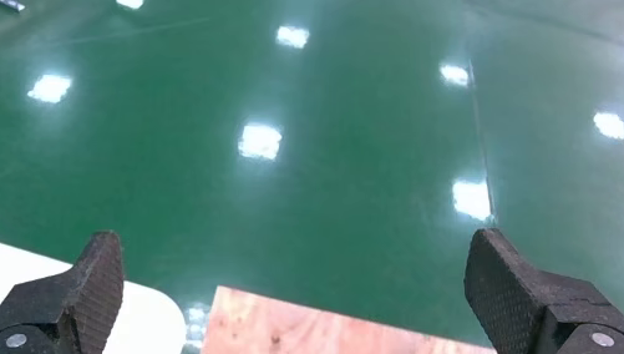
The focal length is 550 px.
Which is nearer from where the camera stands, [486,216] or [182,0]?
[486,216]

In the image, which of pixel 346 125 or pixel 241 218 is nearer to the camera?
pixel 241 218

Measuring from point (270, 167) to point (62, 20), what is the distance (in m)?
0.388

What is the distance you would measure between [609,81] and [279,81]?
0.619 m

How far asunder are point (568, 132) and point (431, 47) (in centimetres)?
25.9

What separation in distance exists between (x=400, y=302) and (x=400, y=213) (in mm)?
128

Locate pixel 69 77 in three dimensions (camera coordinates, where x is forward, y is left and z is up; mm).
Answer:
(710, 325, 133)

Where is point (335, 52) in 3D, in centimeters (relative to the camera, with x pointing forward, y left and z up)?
(88.8, -3.5, 19.6)

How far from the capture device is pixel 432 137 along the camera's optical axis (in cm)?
81.3

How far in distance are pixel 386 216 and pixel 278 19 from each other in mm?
406

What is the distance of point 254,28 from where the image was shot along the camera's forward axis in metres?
0.879

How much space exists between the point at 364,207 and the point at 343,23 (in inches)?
15.54

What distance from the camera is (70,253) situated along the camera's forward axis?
21.54 inches

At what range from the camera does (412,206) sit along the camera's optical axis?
2.341ft

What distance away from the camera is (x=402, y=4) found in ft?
3.399

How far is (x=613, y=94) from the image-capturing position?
100.9 centimetres

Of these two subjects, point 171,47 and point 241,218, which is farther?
point 171,47

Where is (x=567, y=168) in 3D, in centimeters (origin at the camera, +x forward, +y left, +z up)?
(84.0, -37.5, 1.0)

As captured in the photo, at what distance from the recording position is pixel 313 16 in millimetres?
939

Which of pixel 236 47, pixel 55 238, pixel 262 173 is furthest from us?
pixel 236 47

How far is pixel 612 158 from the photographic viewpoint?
0.886 meters

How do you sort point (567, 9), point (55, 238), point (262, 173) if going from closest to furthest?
point (55, 238)
point (262, 173)
point (567, 9)

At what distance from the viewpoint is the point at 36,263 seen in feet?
1.731
